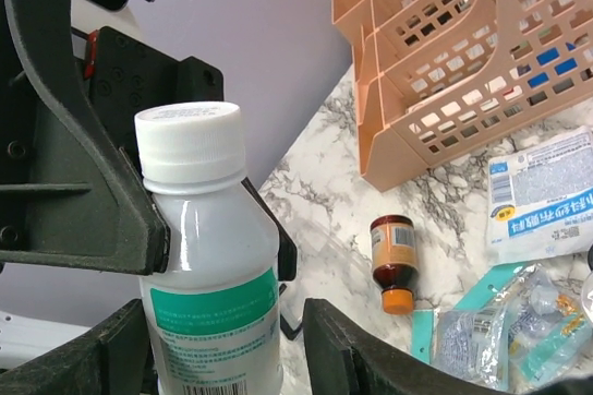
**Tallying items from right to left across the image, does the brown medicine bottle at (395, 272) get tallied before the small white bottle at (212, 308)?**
Yes.

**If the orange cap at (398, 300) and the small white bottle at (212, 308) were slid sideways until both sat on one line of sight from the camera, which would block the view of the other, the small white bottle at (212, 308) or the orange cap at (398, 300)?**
The small white bottle.

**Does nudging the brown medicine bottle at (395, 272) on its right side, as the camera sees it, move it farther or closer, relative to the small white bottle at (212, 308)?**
Closer.

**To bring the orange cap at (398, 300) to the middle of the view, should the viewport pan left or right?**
Right.

